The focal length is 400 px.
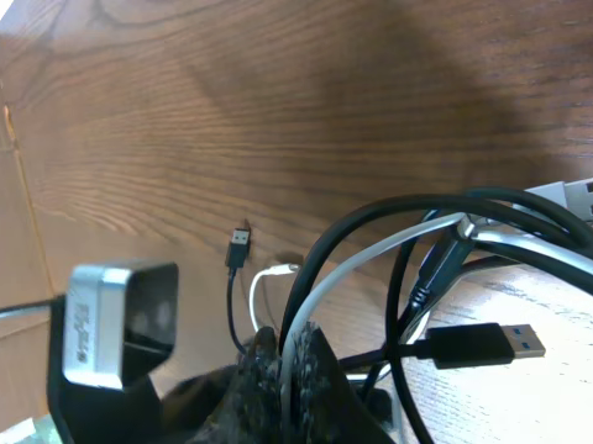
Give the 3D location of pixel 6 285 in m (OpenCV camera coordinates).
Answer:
(-0.608, 0.134, 0.809)

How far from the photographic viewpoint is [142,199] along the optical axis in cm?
44.3

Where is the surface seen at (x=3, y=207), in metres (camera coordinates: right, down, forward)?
(-0.602, -0.029, 0.789)

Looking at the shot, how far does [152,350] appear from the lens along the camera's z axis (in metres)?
0.156

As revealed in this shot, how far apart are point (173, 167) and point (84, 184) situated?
0.864ft

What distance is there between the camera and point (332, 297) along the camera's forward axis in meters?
0.275

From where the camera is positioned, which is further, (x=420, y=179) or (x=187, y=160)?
(x=187, y=160)

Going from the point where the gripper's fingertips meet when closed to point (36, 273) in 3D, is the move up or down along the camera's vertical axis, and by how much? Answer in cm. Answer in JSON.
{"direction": "down", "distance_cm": 7.8}

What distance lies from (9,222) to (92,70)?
52.6 cm

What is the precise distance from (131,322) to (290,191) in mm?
158

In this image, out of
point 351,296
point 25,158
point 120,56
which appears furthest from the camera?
point 25,158

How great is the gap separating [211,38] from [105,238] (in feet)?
1.204

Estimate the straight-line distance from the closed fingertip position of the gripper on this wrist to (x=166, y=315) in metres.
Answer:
0.089

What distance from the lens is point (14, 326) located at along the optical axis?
2.711 feet

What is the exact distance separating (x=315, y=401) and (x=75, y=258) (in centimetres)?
73.0

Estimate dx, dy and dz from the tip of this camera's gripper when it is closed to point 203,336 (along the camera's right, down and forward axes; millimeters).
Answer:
(-95, 86, 325)

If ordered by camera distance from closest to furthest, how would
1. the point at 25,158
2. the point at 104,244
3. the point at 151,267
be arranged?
the point at 151,267 → the point at 104,244 → the point at 25,158

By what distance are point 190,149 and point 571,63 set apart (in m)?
0.278

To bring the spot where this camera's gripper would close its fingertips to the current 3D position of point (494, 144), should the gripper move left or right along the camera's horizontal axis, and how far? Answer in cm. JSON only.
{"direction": "right", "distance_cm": 9.3}

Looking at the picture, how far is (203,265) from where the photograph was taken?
383 mm

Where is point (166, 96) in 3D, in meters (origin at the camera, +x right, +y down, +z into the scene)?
(-0.119, -0.114, 0.358)

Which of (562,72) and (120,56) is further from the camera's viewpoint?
(120,56)

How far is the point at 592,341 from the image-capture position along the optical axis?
0.175m

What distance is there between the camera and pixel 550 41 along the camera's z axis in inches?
6.28

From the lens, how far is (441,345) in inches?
5.64

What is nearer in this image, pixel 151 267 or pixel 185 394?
pixel 151 267

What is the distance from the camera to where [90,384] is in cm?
13.7
